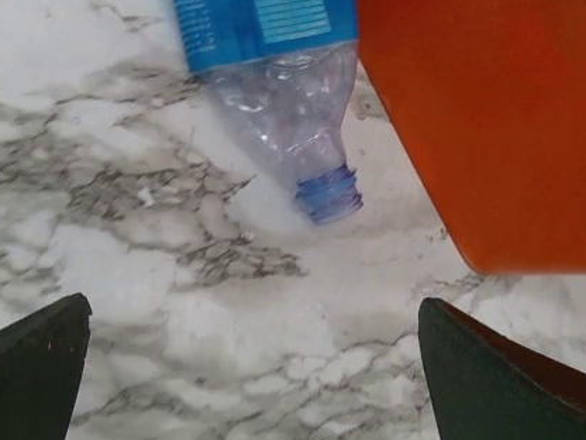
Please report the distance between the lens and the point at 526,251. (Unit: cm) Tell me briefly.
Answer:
30.9 cm.
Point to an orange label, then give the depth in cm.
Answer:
I don't see an orange label.
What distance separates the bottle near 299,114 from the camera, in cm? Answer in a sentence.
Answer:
I'd say 29.5 cm.
